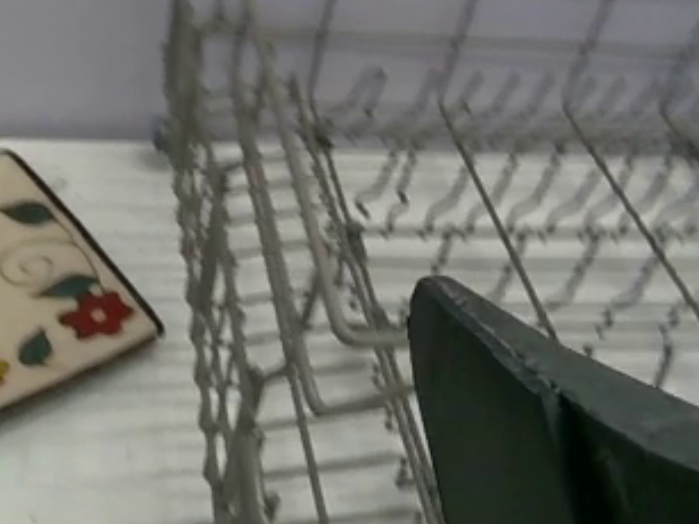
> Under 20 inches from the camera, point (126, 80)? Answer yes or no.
No
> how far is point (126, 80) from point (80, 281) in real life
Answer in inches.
7.0
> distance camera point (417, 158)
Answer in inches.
28.3
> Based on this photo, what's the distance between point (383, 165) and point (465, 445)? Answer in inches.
23.1
